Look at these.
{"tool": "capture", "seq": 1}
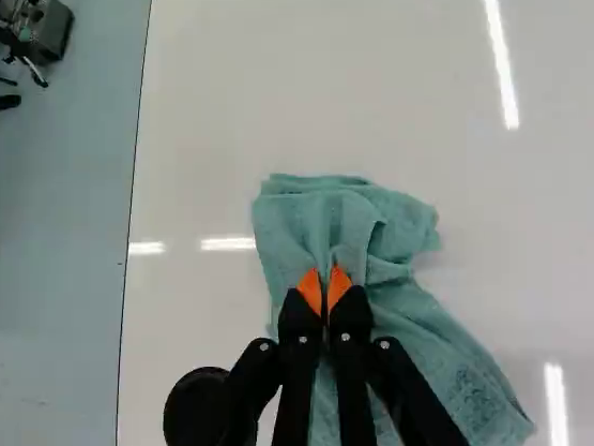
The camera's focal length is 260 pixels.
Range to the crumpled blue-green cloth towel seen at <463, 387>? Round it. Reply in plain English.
Roughly 15 centimeters from the viewpoint.
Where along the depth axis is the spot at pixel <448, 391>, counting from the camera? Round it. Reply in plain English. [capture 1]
It's roughly 15 centimeters from the lens.
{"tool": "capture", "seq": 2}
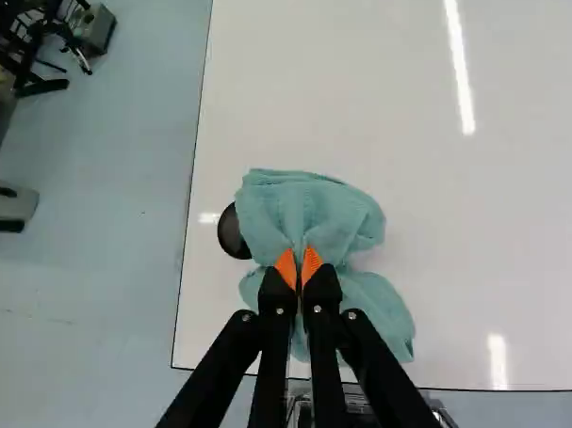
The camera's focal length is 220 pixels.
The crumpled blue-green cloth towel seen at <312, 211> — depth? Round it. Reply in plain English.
I'd estimate 19 centimeters.
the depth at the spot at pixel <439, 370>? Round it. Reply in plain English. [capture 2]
21 centimeters, roughly.
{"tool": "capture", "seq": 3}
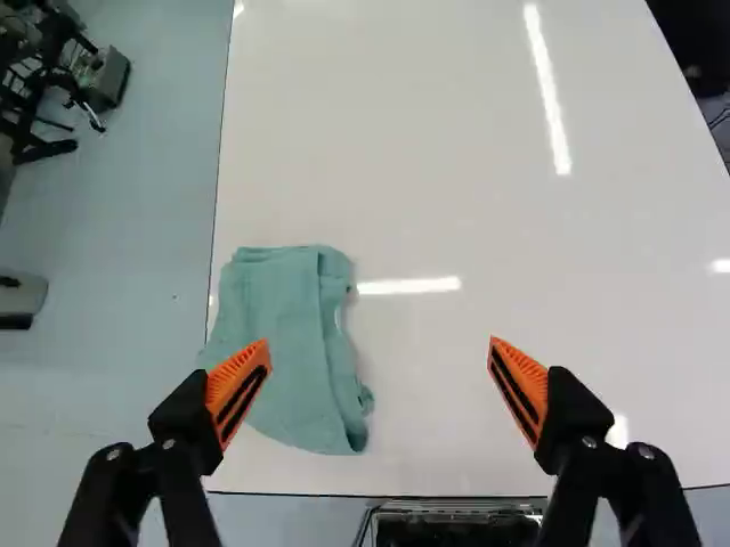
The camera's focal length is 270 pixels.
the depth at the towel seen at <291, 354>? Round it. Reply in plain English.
I'd estimate 26 centimeters.
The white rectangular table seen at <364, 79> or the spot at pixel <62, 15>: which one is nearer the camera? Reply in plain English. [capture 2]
The white rectangular table seen at <364, 79> is the nearer one.
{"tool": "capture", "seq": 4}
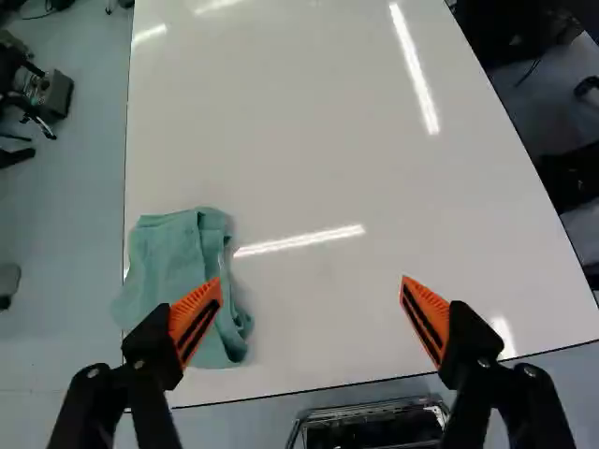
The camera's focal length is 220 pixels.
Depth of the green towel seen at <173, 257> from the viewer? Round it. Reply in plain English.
It's 29 centimeters away.
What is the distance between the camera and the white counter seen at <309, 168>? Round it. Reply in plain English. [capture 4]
32 centimeters.
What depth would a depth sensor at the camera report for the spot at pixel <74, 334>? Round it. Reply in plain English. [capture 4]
Close to 122 centimeters.
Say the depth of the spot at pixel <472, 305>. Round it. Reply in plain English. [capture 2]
It's roughly 22 centimeters from the lens.
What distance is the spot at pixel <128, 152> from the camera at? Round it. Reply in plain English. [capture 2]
The spot at pixel <128, 152> sits about 147 centimeters away.
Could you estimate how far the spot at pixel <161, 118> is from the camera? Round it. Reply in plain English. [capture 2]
147 centimeters or so.
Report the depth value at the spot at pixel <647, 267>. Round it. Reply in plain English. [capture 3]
Around 25 centimeters.
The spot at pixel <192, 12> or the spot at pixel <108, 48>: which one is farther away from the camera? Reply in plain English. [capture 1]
The more distant is the spot at pixel <108, 48>.
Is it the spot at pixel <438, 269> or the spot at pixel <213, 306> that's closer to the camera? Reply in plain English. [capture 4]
Closer: the spot at pixel <213, 306>
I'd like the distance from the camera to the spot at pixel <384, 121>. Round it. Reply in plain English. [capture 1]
The spot at pixel <384, 121> sits about 22 centimeters away.
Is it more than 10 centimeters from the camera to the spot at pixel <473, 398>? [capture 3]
Yes
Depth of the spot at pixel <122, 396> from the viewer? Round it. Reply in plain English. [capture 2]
I'd estimate 110 centimeters.
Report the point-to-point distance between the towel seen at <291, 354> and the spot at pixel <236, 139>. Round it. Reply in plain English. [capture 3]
Somewhere around 30 centimeters.
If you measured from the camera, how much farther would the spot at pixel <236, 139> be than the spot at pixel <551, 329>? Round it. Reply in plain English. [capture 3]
Around 12 centimeters, I think.
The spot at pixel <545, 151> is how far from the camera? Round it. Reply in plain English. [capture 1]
Roughly 18 centimeters.
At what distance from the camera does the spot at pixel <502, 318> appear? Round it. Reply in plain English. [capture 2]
21 centimeters or so.
